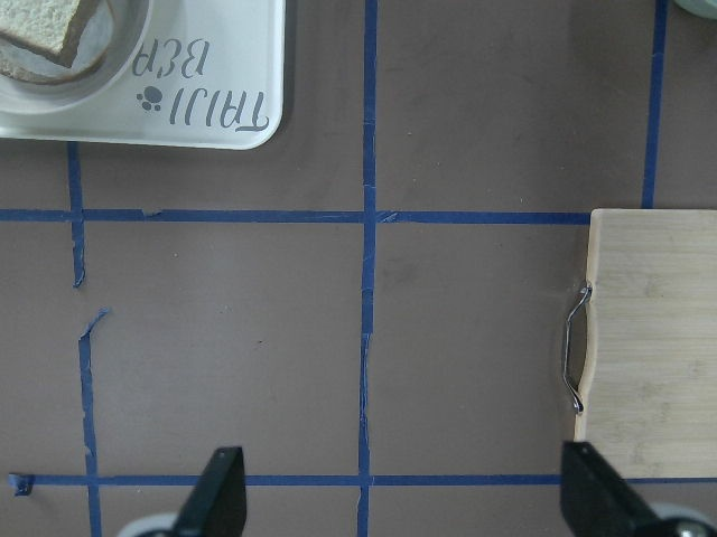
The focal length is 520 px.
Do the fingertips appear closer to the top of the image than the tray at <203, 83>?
no

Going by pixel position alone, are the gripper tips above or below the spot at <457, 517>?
above

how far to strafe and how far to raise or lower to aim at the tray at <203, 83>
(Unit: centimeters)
14.1 to the left / 18.4 up

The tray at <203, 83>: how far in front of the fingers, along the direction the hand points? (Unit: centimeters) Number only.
27.9

